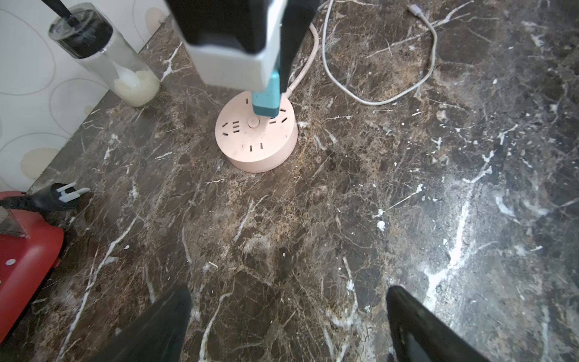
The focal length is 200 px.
[request] From the wrist camera, does the round pink socket hub at [256, 140] show up left or right of the gripper?
(A) right
(B) left
[reply] (B) left
[request] From the wrist camera, does the small jar at [97, 46] show up left or right of the gripper?
(A) left
(B) right
[reply] (A) left
[request] Using the camera on the wrist, should the hand be nudged up or down to point right at the small jar at [97, 46]?
(A) down
(B) up
[reply] (B) up
[request] If the end effector travels 300 mm straight along where it's pointed, does it stop short of the round pink socket hub at [256, 140]?
(A) No
(B) Yes
[reply] (A) No
[request] Vertical misalignment, gripper frame, to the round pink socket hub at [256, 140]: how much and which way?
[reply] Up by 20 mm.
[request] Find the depth of the small jar at [97, 46].
(A) 254 mm
(B) 433 mm
[reply] (A) 254 mm
